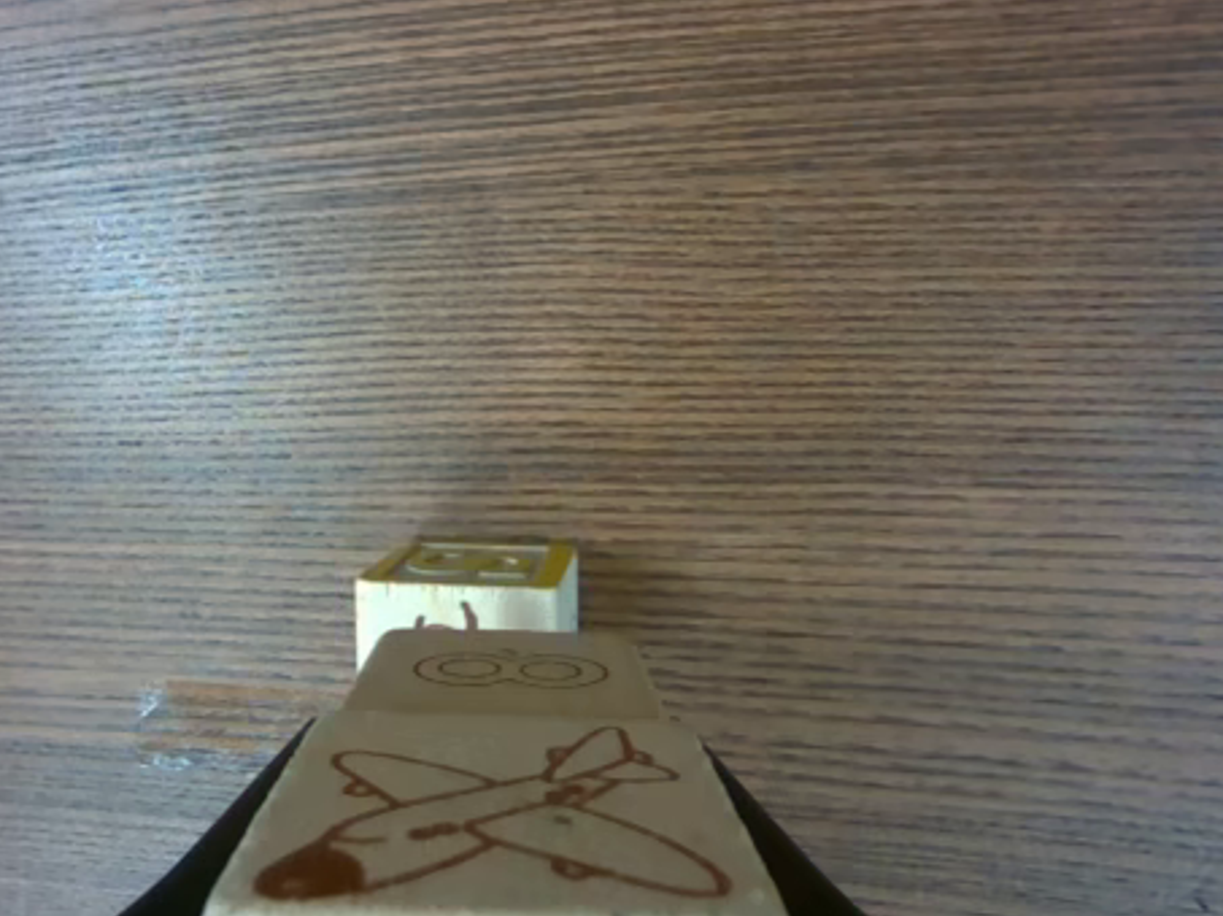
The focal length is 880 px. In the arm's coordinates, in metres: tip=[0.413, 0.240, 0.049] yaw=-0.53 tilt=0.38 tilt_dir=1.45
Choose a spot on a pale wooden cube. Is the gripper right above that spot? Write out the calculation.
Pale wooden cube: at (457, 584)
Spot straight below the gripper: (554, 611)
Error right in the picture: about -0.012 m
Error up in the picture: about 0.012 m
Picture right, in the arm's axes = (cos(yaw), sin(yaw)) = (cos(-0.53), sin(-0.53)) = (0.863, -0.506)
Picture up, in the arm's axes = (-sin(yaw), cos(yaw)) = (0.506, 0.863)
Move = error right * picture right + error up * picture up = -0.012 * (0.863, -0.506) + 0.012 * (0.506, 0.863) = (-0.004, 0.016) m
Target = tip + move = (0.413, 0.240) + (-0.004, 0.016) = (0.409, 0.256) m
Distance to move = sqrt((-0.004)^2 + 0.016^2) = 0.016 m
Lined up (within 0.02 m)? 0.016 < 0.02, so yes
